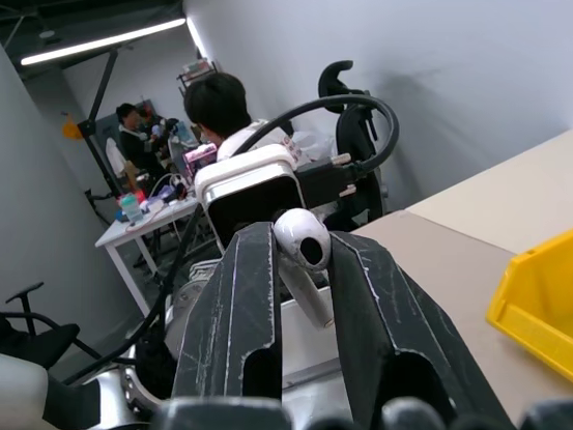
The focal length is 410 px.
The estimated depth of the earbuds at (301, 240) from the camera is 9 cm.
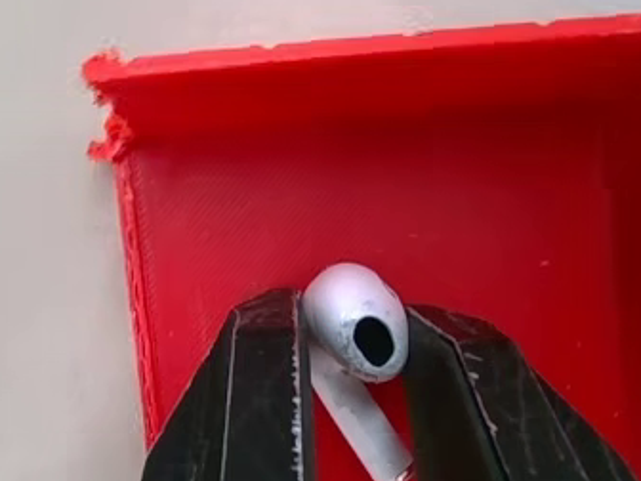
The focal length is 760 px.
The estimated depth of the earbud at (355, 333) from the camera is 9 cm.
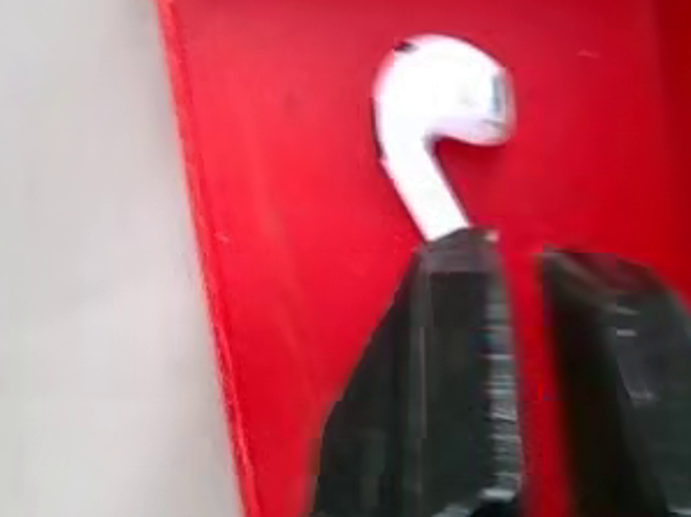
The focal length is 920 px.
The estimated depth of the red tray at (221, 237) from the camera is 13 cm.
